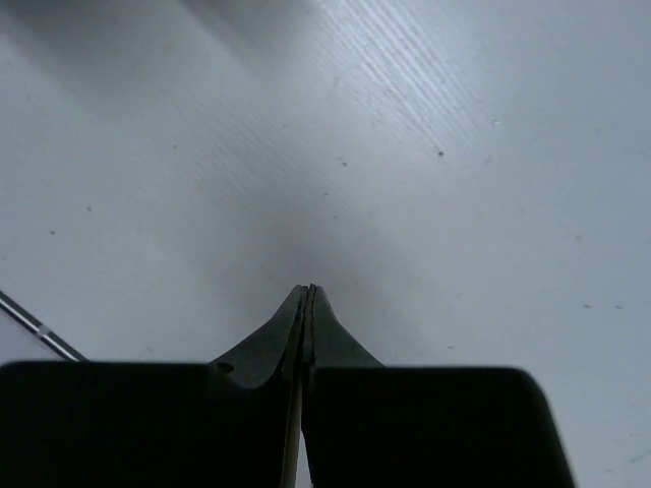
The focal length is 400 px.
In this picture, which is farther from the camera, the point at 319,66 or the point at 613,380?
the point at 613,380

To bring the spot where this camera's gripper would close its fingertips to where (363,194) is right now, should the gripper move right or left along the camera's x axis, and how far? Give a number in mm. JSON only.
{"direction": "right", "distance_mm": 31}

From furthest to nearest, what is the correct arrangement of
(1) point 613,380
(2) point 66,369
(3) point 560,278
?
(1) point 613,380
(3) point 560,278
(2) point 66,369

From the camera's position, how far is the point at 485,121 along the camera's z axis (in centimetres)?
24.6

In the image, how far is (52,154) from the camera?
26.5 centimetres

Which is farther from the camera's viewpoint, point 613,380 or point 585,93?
point 613,380

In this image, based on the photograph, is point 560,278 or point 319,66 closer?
point 319,66

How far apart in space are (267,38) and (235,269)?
0.496 feet

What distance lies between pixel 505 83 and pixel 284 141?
0.14 m

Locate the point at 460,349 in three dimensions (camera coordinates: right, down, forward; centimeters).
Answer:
(9.9, 7.3, 29.2)

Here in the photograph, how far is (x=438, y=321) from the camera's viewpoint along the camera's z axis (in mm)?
287

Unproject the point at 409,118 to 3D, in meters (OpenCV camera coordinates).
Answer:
(0.052, -0.082, 0.248)

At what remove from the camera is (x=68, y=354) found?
0.31 m

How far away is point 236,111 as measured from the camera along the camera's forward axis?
251 millimetres

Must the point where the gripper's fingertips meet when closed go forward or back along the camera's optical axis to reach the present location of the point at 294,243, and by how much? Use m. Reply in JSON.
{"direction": "forward", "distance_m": 0.125}

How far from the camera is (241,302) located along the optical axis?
11.40 inches

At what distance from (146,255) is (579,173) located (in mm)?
296

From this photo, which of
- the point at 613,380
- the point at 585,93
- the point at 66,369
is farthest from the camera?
the point at 613,380

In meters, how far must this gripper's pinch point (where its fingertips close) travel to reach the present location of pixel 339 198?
0.13

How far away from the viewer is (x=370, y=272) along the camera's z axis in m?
0.28

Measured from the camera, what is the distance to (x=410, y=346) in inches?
11.55

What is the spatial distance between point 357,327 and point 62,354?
0.23m

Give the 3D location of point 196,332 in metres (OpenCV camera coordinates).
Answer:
(-0.097, 0.062, 0.299)

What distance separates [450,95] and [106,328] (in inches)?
11.60

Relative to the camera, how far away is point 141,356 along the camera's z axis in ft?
1.01

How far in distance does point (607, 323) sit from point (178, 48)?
34.3 cm

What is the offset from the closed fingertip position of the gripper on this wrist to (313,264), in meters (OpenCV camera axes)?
(-0.002, -0.006, 0.129)
